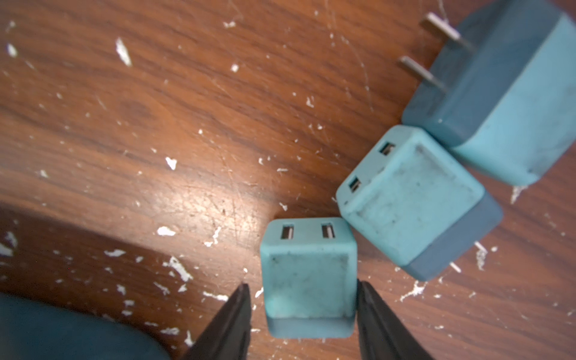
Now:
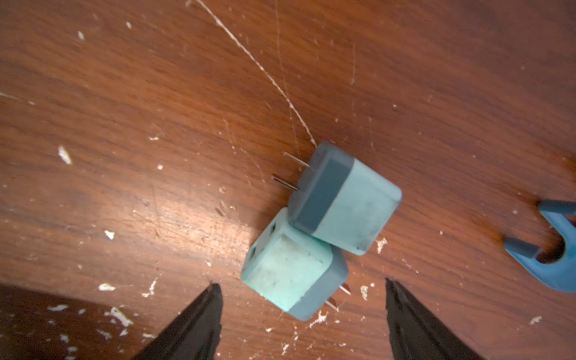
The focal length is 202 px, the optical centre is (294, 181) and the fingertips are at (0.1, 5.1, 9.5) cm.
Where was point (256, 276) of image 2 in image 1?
[371, 208]
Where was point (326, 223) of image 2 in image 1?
[492, 125]
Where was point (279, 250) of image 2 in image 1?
[409, 169]
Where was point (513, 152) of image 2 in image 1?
out of view
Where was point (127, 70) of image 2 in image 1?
out of view
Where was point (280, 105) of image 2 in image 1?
out of view
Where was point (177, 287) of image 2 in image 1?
[244, 237]
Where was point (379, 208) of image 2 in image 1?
out of view
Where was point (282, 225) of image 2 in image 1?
[411, 134]
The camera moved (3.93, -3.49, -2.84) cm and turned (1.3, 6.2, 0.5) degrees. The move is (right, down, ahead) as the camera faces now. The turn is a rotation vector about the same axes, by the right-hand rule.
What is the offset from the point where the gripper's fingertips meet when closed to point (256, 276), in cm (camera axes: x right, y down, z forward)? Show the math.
Match in image 1: (371, 208)
Lens distortion: small
Without the rotation = (371, 208) rotated by (-1.3, -6.2, -0.5) degrees = (347, 211)
Parallax in x = 347 − 256 = 91 px
Pixels from centre = 347 − 294 = 53 px
Depth = (focal length × move right − pixels from centre × move ahead) ÷ parallax = (202 × 3.93 − 53 × (-2.84)) ÷ 91 = (793.86 − (-150.52)) ÷ 91 = 944.38 ÷ 91 = 10.4 cm
Right of the camera ≈ -1.9 cm
Down from the camera ≈ 4.6 cm
From the fingertips = (right, down, depth) − fingertips = (-1.9, 4.6, 10.4) − (0.1, 5.1, 9.5) = (-2.0, -0.5, 0.9) cm
Between the fingers? maybe
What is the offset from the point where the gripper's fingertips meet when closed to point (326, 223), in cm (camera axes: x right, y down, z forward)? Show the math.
Match in image 1: (492, 125)
Lens distortion: small
Without the rotation = (492, 125) rotated by (-1.3, -6.2, -0.5) degrees = (452, 133)
Parallax in x = 452 − 326 = 126 px
Pixels from centre = 452 − 294 = 158 px
Depth = (focal length × move right − pixels from centre × move ahead) ÷ parallax = (202 × 3.93 − 158 × (-2.84)) ÷ 126 = (793.86 − (-448.72)) ÷ 126 = 1242.58 ÷ 126 = 9.9 cm
Right of the camera ≈ 1.6 cm
Down from the camera ≈ 1.9 cm
From the fingertips = (right, down, depth) − fingertips = (1.6, 1.9, 9.9) − (0.1, 5.1, 9.5) = (1.5, -3.2, 0.4) cm
Between the fingers? no
